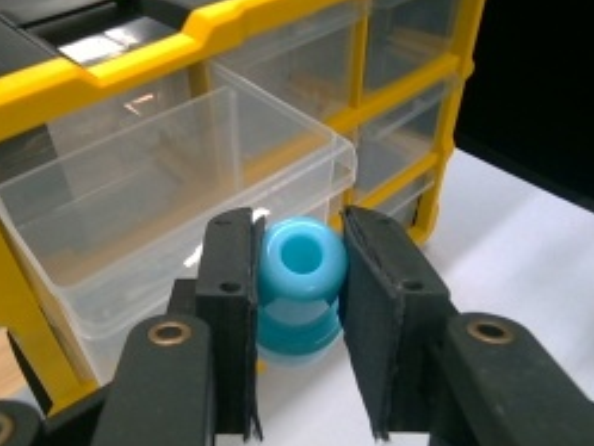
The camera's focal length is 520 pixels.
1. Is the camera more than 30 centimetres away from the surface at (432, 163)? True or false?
True
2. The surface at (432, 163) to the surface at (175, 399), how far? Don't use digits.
Forty-six centimetres
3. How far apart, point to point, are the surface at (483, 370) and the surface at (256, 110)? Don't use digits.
Nineteen centimetres
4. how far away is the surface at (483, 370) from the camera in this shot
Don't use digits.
Six centimetres
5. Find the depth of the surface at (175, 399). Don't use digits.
Six centimetres
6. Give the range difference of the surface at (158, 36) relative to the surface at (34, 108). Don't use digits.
Five centimetres
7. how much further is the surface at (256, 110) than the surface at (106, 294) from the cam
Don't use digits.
Nine centimetres
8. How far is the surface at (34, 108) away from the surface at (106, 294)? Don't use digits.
Nine centimetres
